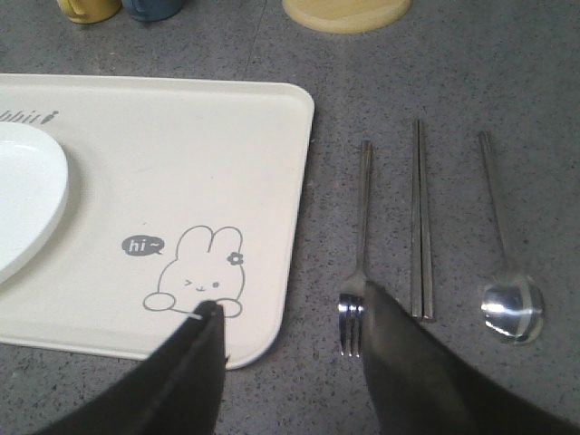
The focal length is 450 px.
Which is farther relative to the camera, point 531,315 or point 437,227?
point 437,227

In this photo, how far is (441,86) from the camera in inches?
16.48

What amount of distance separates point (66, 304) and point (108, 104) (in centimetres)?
21.0

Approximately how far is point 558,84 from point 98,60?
18.04 inches

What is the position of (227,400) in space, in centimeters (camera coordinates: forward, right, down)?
(26.3, -3.5, 11.3)

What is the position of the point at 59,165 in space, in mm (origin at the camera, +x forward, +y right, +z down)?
(370, -187, -34)

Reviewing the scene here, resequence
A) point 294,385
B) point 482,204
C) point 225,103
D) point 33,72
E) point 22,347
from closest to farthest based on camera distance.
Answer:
point 294,385 < point 22,347 < point 482,204 < point 225,103 < point 33,72

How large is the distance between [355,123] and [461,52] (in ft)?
0.486

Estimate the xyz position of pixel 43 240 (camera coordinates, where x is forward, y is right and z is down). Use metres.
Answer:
(0.329, -0.178, 0.025)

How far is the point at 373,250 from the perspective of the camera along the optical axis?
316 mm

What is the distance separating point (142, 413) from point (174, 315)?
0.239 m

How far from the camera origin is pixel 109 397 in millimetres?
72

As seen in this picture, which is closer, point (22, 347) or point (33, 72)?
point (22, 347)

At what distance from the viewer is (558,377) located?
25.7 cm

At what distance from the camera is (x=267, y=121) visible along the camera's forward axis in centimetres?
40.4

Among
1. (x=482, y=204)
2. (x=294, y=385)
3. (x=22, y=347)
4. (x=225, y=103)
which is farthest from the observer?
(x=225, y=103)

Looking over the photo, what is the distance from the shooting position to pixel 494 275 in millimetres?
299

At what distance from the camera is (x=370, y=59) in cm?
45.2

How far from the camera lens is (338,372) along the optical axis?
10.53 inches

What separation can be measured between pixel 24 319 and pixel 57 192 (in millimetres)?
102

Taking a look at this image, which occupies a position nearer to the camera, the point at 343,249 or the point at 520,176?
the point at 343,249

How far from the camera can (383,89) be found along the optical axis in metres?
0.423
